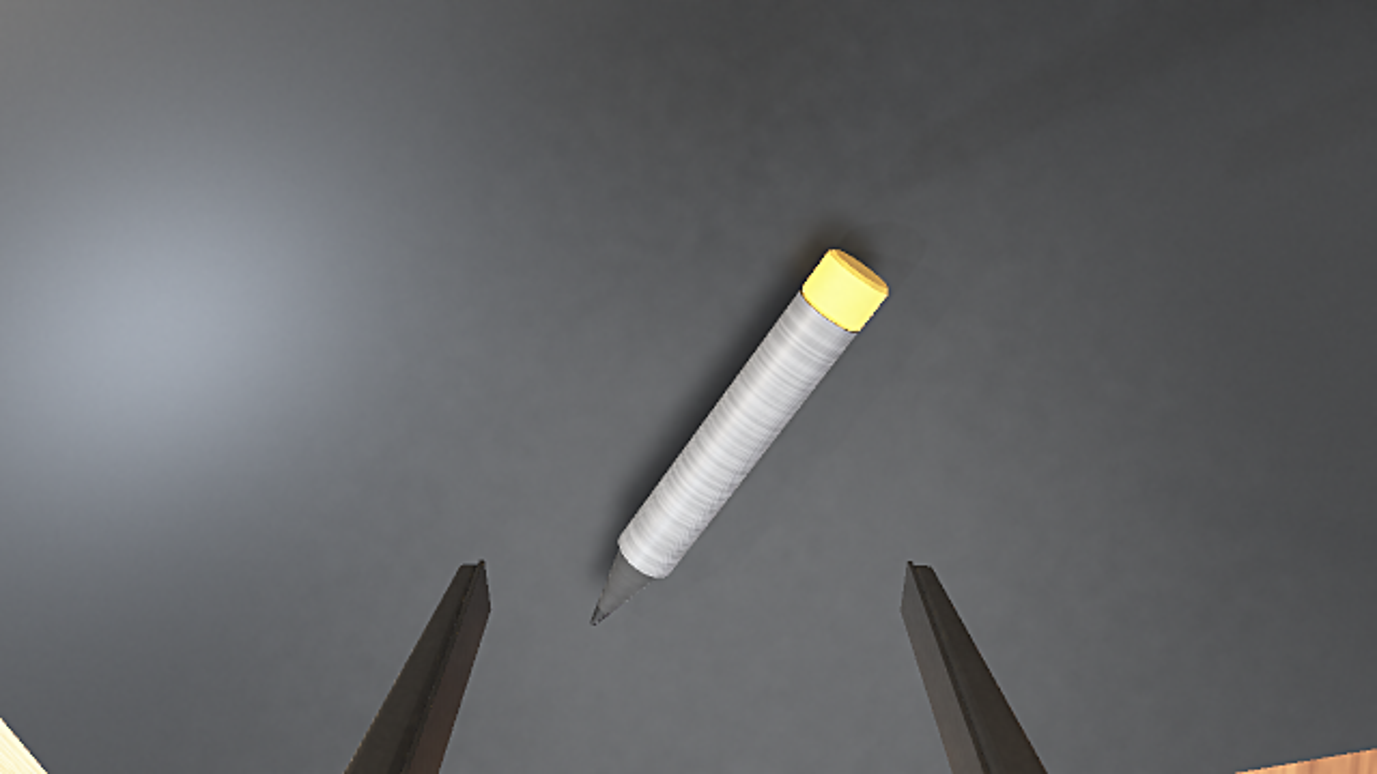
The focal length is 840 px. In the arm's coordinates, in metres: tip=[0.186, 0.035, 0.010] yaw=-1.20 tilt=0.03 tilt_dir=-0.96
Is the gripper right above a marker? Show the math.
Marker: at (743, 424)
Spot straight below the gripper: (685, 334)
Gap right in the picture ≈ 0.013 m
Gap up in the picture ≈ -0.016 m
Picture right, in the arm's axes = (cos(yaw), sin(yaw)) = (cos(-1.20), sin(-1.20)) = (0.362, -0.932)
Picture up, in the arm's axes = (-sin(yaw), cos(yaw)) = (0.932, 0.362)
Move = gap right × picture right + gap up × picture up = 0.013 × (0.362, -0.932) + (-0.016) × (0.932, 0.362) = (-0.010, -0.018) m
Target = tip + move = (0.186, 0.035) + (-0.010, -0.018) = (0.176, 0.017) m
Length of the move = √((-0.010)² + (-0.018)²) = 0.021 m
Lined up (within 0.02 m)? 0.021 ≥ 0.02, so no
